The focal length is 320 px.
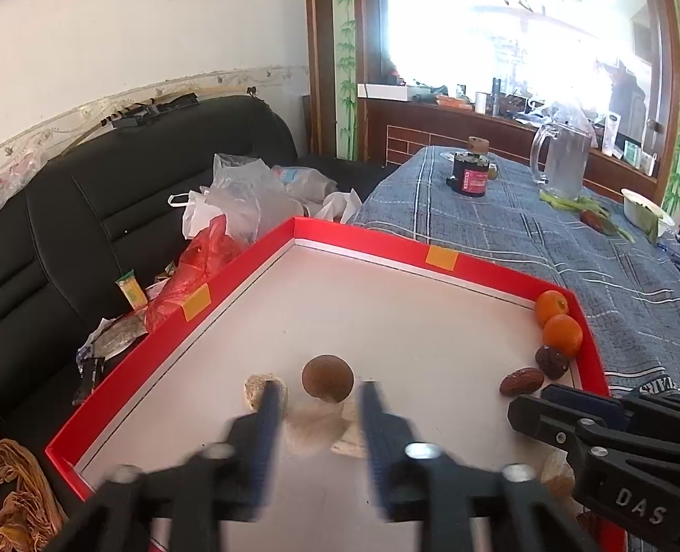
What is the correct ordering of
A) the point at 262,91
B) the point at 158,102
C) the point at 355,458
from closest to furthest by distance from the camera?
the point at 355,458
the point at 158,102
the point at 262,91

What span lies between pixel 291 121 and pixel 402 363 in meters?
1.596

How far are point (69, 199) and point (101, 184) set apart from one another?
0.103 meters

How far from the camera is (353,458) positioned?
13.1 cm

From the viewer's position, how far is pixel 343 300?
229 millimetres

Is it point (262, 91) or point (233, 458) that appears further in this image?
point (262, 91)

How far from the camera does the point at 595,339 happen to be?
211mm

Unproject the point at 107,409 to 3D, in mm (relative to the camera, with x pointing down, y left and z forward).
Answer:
(63, 113, 117)

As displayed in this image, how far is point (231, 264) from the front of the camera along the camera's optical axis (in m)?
0.211

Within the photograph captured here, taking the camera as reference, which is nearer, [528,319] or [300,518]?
[300,518]

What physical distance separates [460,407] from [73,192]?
0.930 meters

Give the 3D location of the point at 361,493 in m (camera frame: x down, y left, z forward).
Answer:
(0.093, -0.011, 0.116)

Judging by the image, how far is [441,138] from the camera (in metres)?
1.083

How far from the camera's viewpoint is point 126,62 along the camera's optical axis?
0.754 metres

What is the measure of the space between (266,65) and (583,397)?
5.416 feet

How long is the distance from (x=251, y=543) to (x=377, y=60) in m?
1.508

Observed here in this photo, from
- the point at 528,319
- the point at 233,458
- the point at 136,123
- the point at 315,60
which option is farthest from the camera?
the point at 315,60

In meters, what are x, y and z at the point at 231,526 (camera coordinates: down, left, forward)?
(0.101, 0.043, 0.096)

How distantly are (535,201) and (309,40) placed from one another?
4.059ft

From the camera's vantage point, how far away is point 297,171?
0.984m

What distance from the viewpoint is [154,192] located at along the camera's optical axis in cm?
80.5

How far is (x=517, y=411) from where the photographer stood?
0.434 feet

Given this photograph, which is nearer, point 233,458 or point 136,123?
point 233,458
